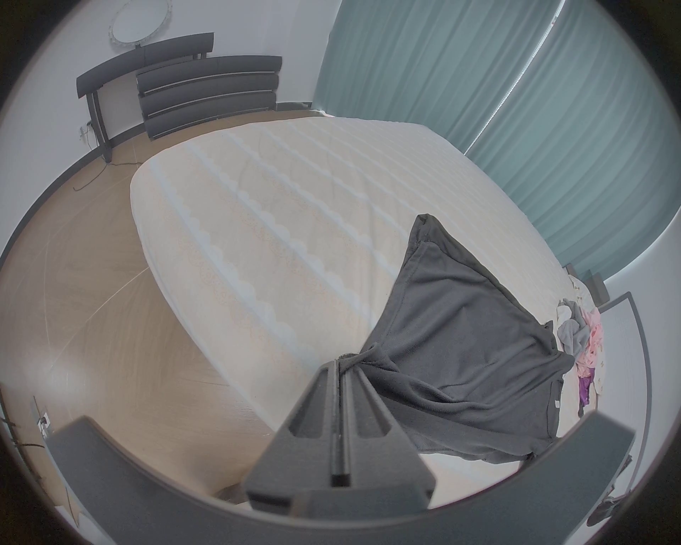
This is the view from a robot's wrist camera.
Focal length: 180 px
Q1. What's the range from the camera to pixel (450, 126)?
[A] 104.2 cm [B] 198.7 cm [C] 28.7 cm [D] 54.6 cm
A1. A

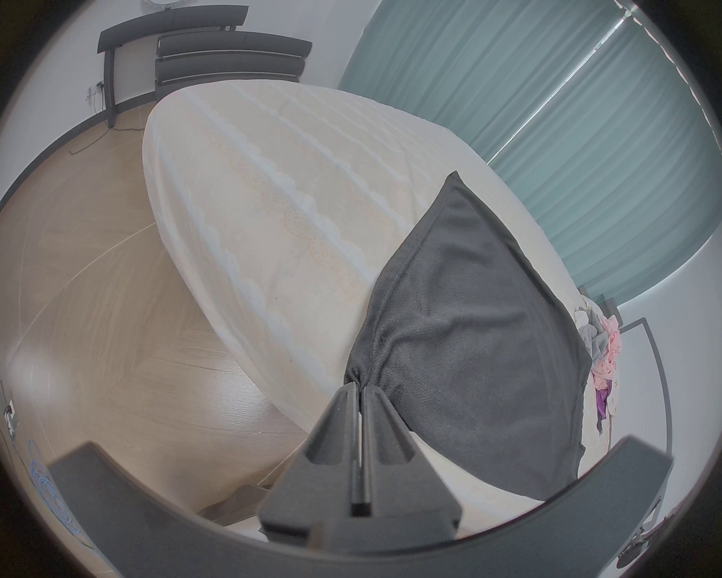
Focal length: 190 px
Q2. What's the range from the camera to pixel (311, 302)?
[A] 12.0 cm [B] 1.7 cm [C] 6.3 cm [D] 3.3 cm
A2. A

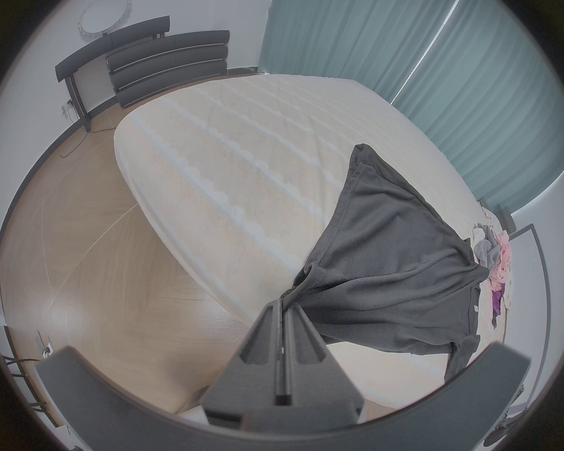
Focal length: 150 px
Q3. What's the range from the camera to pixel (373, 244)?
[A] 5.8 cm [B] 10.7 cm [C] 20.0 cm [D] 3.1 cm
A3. C

